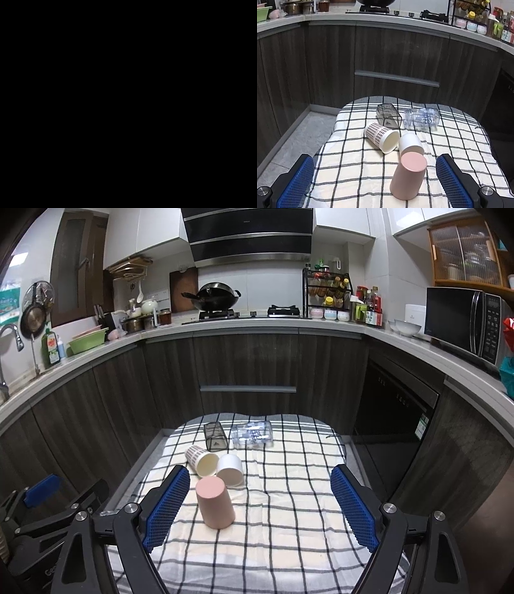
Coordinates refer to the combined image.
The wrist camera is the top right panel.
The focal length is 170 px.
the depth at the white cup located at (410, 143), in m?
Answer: Depth: 0.452 meters.
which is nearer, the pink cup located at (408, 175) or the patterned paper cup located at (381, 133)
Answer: I'd say the pink cup.
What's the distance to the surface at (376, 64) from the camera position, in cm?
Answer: 113.0 centimeters.
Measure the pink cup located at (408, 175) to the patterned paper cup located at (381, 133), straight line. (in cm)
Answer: ~17.5 centimeters
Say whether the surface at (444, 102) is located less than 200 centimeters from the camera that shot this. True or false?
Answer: True.
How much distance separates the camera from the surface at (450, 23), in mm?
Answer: The depth is 1210 millimeters.
